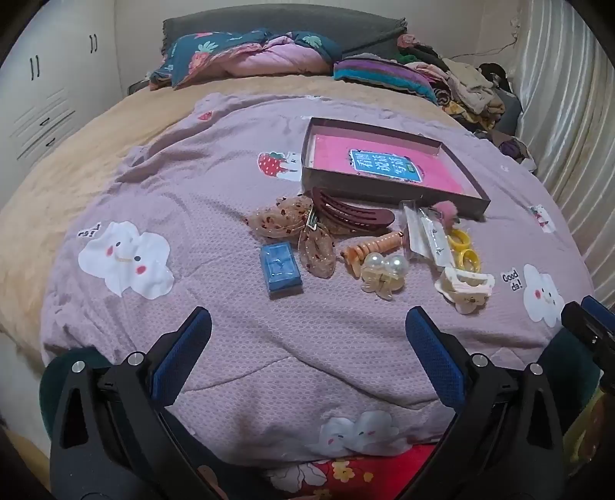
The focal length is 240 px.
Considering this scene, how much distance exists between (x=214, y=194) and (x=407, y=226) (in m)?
0.25

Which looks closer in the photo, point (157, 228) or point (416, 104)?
point (157, 228)

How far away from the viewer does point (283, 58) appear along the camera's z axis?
1004 mm

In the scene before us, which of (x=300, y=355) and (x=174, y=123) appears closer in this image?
(x=300, y=355)

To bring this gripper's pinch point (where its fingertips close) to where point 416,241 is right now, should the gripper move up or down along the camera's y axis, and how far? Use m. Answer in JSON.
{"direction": "up", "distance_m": 0.039}

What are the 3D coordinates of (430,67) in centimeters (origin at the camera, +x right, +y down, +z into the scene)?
(90.8, -130.3, 119.5)

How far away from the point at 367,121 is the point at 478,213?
37.7 cm

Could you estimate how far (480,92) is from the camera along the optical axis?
1153 millimetres

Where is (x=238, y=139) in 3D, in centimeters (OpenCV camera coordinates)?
(-12.8, -19.8, 39.7)

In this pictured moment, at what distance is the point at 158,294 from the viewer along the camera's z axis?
0.651 ft

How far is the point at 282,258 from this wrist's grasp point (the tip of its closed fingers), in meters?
0.09

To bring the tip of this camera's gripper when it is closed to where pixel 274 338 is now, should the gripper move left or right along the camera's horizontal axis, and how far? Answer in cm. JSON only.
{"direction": "left", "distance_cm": 2.7}

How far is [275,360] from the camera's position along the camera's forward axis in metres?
0.17

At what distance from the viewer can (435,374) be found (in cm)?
7.3

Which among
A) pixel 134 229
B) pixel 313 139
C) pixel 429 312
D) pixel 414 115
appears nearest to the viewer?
pixel 429 312

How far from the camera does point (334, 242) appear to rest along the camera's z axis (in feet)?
0.85

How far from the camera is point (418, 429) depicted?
0.15 meters

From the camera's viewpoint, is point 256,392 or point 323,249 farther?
point 323,249

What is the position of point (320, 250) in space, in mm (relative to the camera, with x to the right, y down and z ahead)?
(13, 6, 230)

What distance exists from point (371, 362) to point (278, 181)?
263 mm

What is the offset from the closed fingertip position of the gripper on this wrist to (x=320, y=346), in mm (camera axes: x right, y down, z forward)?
(11, 48, 51)

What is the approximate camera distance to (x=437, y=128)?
613 millimetres

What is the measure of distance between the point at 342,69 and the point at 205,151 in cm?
107.5

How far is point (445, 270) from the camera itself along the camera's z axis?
0.713 ft

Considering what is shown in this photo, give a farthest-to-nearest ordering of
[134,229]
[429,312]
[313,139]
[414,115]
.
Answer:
1. [414,115]
2. [313,139]
3. [134,229]
4. [429,312]

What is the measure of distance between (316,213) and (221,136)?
289mm

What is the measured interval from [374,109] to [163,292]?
726 millimetres
